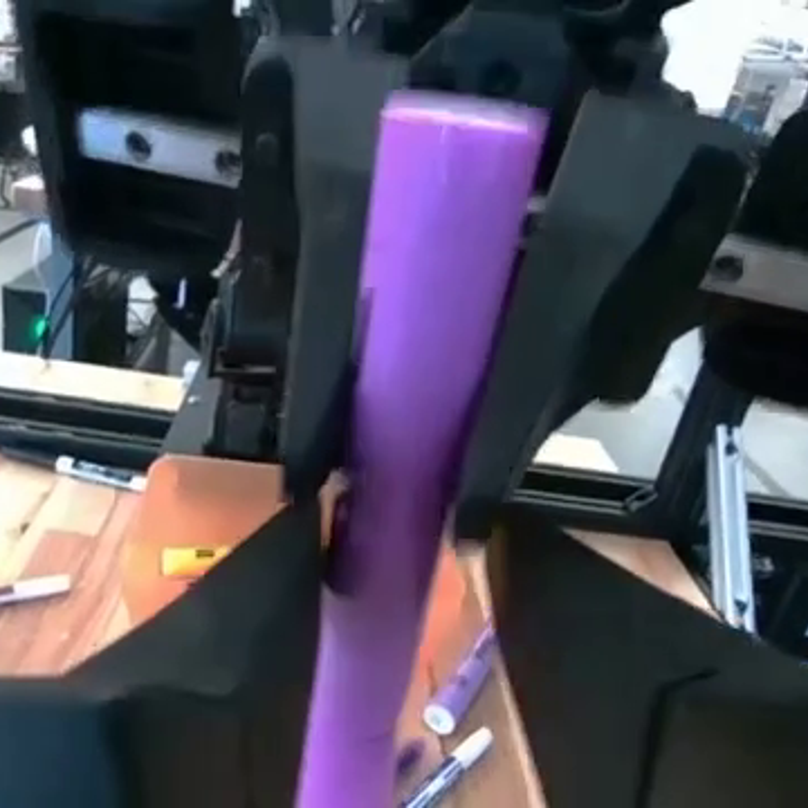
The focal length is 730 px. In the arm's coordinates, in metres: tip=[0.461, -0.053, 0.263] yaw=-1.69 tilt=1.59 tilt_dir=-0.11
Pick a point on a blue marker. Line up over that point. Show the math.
Blue marker: at (465, 755)
Going straight down, the gripper lands at: (401, 619)
Offset right in the image ≈ 0.085 m
Offset up in the image ≈ 0.198 m (measured in the arm's xy plane; from this camera angle, the point appears below the landing spot)
Image right, in the arm's axes = (cos(yaw), sin(yaw)) = (cos(-1.69), sin(-1.69)) = (-0.119, -0.993)
Image up, in the arm's axes = (-sin(yaw), cos(yaw)) = (0.993, -0.119)
Move = offset right × image right + offset up × image up = 0.085 × (-0.119, -0.993) + 0.198 × (0.993, -0.119) = (0.186, -0.108) m
Goal = tip + move = (0.461, -0.053) + (0.186, -0.108) = (0.647, -0.161) m
Distance to move = √(0.186² + (-0.108)²) = 0.215 m
Lined up to begin with (within 0.02 m)? 0.215 ≥ 0.02, so no
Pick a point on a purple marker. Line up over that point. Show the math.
Purple marker: at (445, 710)
Going straight down, the gripper lands at: (401, 619)
Offset right in the image ≈ 0.076 m
Offset up in the image ≈ 0.222 m (measured in the arm's xy plane; from this camera angle, the point appears below the landing spot)
Image right, in the arm's axes = (cos(yaw), sin(yaw)) = (cos(-1.69), sin(-1.69)) = (-0.119, -0.993)
Image up, in the arm's axes = (-sin(yaw), cos(yaw)) = (0.993, -0.119)
Move = offset right × image right + offset up × image up = 0.076 × (-0.119, -0.993) + 0.222 × (0.993, -0.119) = (0.211, -0.102) m
Goal = tip + move = (0.461, -0.053) + (0.211, -0.102) = (0.672, -0.155) m
Distance to move = √(0.211² + (-0.102)²) = 0.234 m
Lined up to begin with (within 0.02 m)? 0.234 ≥ 0.02, so no
